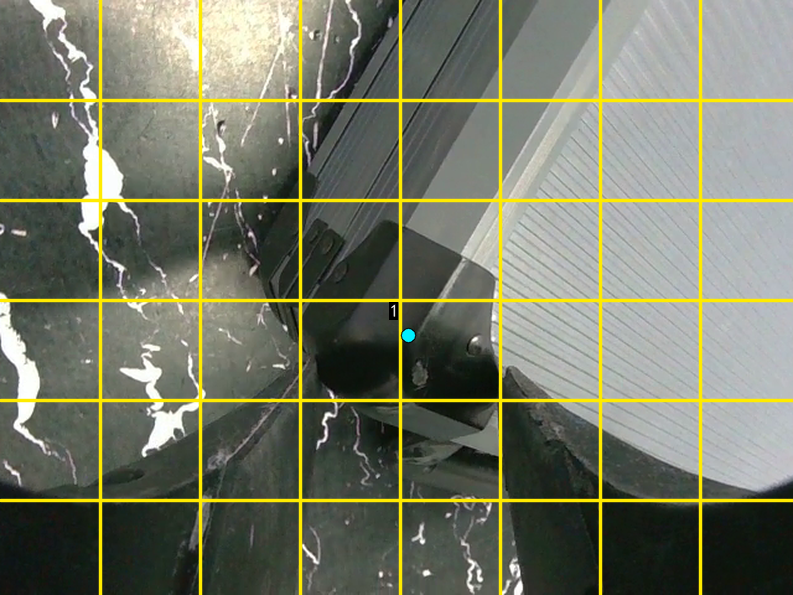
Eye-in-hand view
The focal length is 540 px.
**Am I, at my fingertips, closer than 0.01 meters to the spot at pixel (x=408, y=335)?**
No.

